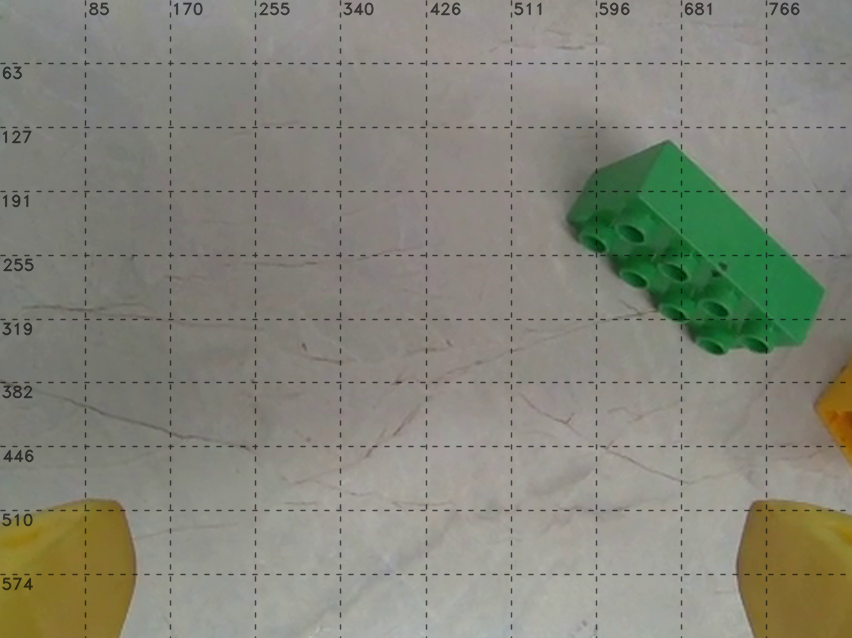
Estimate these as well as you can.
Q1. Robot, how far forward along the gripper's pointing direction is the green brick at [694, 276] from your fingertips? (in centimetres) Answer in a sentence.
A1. For the fingertips to be even with the green brick at [694, 276], the arm must advance 10.3 cm.

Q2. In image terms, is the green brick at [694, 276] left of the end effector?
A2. No.

